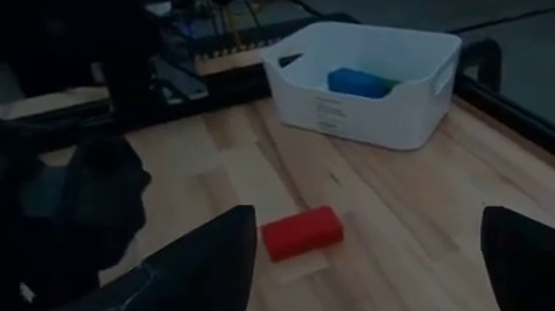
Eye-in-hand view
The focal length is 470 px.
> Does a 1 centimetre opening suffice to grasp the red block @ x=310, y=230 across its width?
A: No B: Yes
A
> how long is the red block @ x=310, y=230
A: 6 centimetres B: 12 centimetres
A
> dist the small blue block @ x=350, y=82 to the red block @ x=310, y=230?
A: 23 centimetres B: 80 centimetres C: 43 centimetres D: 13 centimetres
A
> What's the range from the camera to the small blue block @ x=350, y=82?
A: 55 centimetres B: 250 centimetres C: 117 centimetres D: 535 centimetres
A
> How far does the camera sit from the red block @ x=310, y=230?
A: 19 centimetres B: 37 centimetres
B
